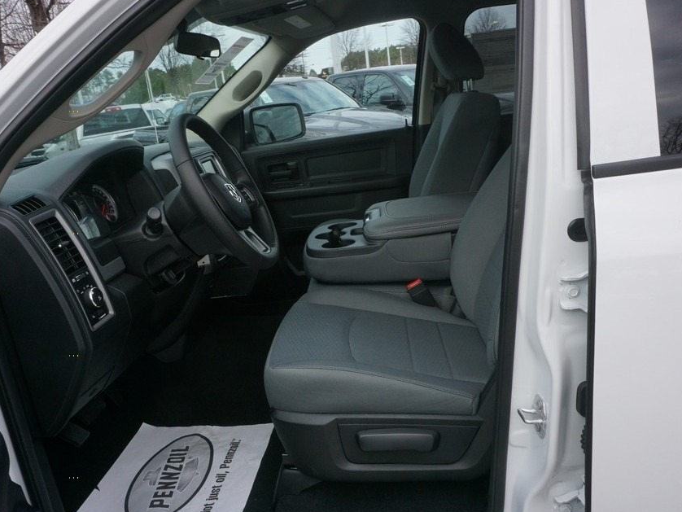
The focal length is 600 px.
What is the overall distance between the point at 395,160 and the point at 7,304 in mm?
2149

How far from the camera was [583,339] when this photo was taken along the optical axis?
942 millimetres

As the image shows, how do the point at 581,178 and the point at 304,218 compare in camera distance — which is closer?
the point at 581,178

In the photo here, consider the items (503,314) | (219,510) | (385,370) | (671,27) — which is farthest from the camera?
(219,510)

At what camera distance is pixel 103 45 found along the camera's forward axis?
1.06m

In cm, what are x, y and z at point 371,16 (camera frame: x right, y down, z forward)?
(14, -109, 272)

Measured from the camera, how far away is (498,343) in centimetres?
107

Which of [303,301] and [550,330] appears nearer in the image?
[550,330]

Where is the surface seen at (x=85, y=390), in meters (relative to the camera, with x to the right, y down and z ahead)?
(-0.66, 0.34, 1.51)

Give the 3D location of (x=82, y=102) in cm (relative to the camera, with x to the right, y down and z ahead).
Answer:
(-55, -32, 125)

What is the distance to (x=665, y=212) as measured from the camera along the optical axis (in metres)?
0.83

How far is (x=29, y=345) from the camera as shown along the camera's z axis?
129cm

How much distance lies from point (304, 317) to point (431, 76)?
1.78 metres

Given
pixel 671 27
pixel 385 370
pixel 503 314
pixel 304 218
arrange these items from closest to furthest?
pixel 671 27
pixel 503 314
pixel 385 370
pixel 304 218

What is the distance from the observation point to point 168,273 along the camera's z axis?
1922 mm

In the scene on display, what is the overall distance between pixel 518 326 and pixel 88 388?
112 centimetres

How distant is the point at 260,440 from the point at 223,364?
0.54m

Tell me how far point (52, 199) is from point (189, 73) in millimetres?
1105

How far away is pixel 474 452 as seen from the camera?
4.53ft

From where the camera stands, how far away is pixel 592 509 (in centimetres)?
93

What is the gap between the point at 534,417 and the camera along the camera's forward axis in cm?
100

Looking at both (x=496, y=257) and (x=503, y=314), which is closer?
(x=503, y=314)

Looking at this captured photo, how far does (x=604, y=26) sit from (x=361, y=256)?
1.29 m
